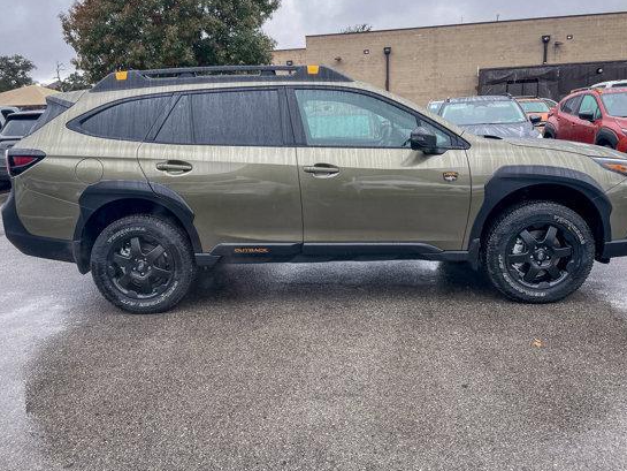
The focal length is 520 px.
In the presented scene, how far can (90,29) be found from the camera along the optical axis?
51.8 ft

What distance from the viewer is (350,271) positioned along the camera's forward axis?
5.22 metres

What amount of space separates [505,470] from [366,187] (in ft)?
7.19

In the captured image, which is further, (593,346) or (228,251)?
(228,251)

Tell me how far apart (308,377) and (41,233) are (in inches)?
96.9

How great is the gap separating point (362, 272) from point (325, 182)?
1.49 meters

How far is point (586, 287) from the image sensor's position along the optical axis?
4567mm

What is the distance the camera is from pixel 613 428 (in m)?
2.58

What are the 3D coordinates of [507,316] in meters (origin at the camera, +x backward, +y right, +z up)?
(-3.98, 1.47, -0.61)

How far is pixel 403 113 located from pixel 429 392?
214cm

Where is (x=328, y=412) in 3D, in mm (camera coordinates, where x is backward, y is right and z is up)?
(-2790, 79, -940)

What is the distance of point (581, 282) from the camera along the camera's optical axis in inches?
163

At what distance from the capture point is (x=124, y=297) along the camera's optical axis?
164 inches

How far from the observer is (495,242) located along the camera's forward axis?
13.4 feet

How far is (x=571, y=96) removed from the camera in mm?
11039

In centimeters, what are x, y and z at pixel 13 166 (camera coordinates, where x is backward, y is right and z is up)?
(-400, -231, 53)

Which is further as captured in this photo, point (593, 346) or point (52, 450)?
point (593, 346)

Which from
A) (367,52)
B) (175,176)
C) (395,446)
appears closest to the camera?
(395,446)

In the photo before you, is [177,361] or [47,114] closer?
[177,361]

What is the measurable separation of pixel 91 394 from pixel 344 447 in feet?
5.09

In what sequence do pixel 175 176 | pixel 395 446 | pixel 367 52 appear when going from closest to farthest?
pixel 395 446 → pixel 175 176 → pixel 367 52

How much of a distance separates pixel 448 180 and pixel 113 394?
272 cm

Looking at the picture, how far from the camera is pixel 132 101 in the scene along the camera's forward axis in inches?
161
